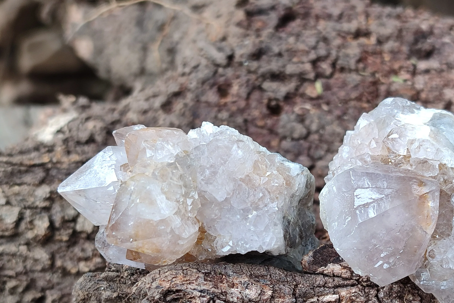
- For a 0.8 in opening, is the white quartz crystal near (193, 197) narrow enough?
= No.
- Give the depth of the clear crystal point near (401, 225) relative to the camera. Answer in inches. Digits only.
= 5
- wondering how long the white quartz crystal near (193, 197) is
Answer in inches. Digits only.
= 2
